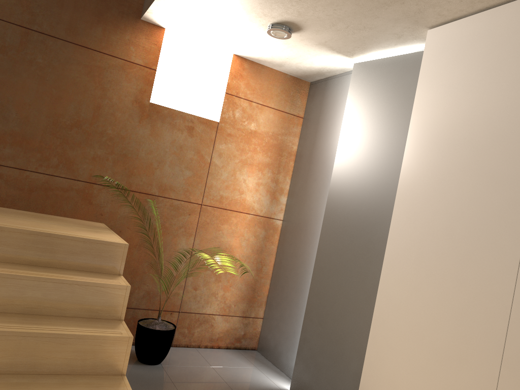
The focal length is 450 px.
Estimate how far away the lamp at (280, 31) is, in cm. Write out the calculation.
Endpoints: (267, 28), (291, 33)
Actual span: about 17.1 cm
Apparent span = sqrt((291 - 267)^2 + (33 - 28)^2) = 25 px
Depth = focal length * actual span / apparent span = 450 * 17.1 / 25 = 307.8 cm
